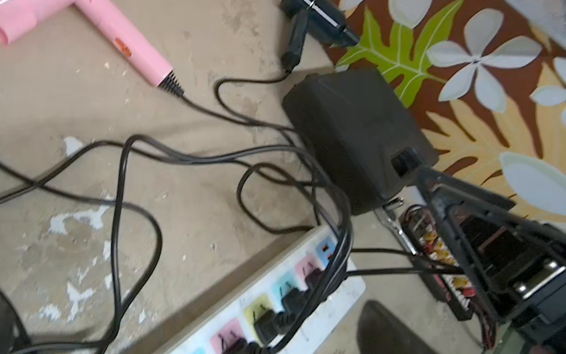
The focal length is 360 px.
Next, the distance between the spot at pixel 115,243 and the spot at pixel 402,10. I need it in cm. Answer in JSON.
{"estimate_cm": 66}

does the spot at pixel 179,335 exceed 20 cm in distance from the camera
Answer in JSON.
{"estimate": true}

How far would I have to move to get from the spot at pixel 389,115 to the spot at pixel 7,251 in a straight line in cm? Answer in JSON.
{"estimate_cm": 56}

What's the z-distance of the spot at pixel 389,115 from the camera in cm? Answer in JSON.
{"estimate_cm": 64}

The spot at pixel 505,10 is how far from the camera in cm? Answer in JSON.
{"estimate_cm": 63}

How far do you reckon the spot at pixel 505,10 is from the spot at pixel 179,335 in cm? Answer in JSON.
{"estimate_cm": 65}

